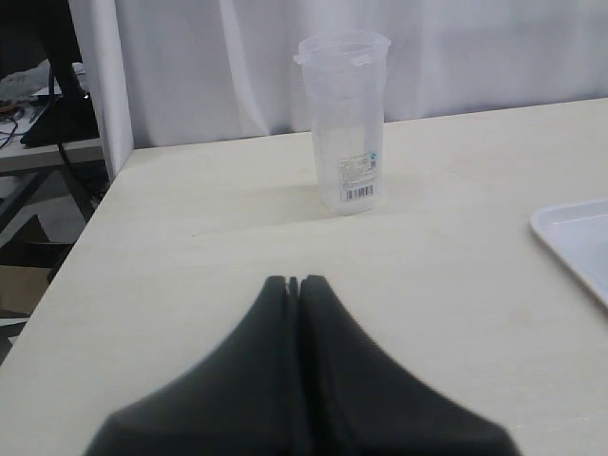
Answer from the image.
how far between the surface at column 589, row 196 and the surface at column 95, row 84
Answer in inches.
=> The segment joining the surface at column 589, row 196 and the surface at column 95, row 84 has a length of 23 in.
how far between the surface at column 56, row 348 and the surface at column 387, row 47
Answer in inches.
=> The segment joining the surface at column 56, row 348 and the surface at column 387, row 47 has a length of 15 in.
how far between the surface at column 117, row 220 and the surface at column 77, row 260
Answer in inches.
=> The segment joining the surface at column 117, row 220 and the surface at column 77, row 260 has a length of 3 in.
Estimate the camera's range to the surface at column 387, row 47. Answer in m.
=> Along the camera's viewing axis, the surface at column 387, row 47 is 0.42 m out.
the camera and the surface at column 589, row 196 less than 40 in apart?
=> yes
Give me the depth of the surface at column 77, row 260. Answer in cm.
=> In this image, the depth of the surface at column 77, row 260 is roughly 47 cm.
